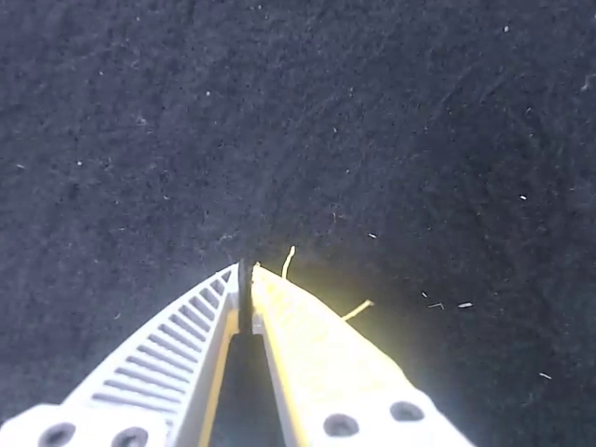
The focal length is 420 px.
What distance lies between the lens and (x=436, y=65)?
137 millimetres

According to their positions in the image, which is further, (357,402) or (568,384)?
(568,384)

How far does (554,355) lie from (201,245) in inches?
4.72

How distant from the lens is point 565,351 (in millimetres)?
139

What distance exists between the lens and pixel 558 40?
0.142 meters

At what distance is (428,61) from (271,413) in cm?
12.1

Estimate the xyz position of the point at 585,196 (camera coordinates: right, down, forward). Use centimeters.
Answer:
(10.0, -0.7, 14.2)

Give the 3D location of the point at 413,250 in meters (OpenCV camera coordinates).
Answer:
(0.040, 0.011, 0.135)

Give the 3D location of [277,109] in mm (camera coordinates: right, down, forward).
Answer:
(-3, -34, 132)

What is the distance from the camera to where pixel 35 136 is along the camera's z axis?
126 millimetres

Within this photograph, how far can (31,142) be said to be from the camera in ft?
0.412

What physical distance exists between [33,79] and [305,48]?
8.2cm

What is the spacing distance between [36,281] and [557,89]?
17.5cm

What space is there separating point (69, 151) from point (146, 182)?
0.95 inches

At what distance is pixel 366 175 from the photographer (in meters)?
0.134

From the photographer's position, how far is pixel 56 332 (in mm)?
124

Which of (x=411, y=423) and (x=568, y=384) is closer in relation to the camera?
(x=411, y=423)

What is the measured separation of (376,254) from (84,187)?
9.1 cm

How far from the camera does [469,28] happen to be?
13.9 cm

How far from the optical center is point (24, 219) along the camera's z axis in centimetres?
12.5

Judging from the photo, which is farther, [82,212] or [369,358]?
[82,212]
